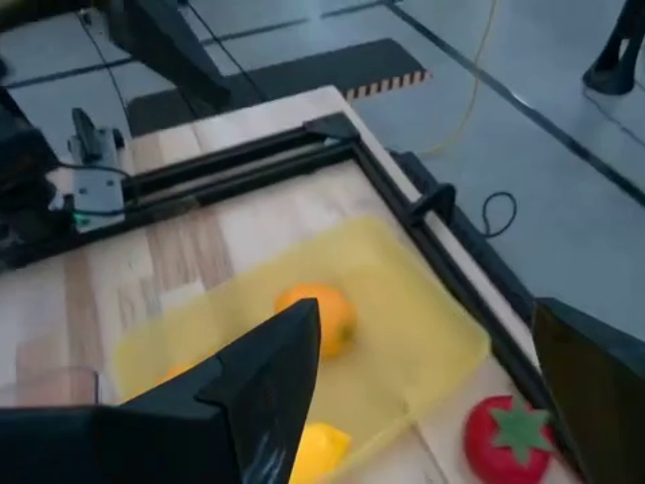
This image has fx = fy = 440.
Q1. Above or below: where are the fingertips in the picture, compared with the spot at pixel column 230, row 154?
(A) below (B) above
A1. (A) below

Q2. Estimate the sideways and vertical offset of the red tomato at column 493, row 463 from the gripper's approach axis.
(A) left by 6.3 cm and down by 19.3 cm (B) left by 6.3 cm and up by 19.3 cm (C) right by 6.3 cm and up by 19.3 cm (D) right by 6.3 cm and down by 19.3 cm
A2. (D) right by 6.3 cm and down by 19.3 cm

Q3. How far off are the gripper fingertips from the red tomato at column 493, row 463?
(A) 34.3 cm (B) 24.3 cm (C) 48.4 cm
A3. (B) 24.3 cm

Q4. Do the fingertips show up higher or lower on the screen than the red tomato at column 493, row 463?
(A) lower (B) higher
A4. (B) higher

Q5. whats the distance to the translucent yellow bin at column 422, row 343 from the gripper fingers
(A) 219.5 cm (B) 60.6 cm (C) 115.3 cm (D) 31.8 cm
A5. (D) 31.8 cm

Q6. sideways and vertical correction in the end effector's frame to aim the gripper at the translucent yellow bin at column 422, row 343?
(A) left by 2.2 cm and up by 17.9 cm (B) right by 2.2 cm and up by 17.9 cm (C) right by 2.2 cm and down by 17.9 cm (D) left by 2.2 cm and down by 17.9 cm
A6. (C) right by 2.2 cm and down by 17.9 cm

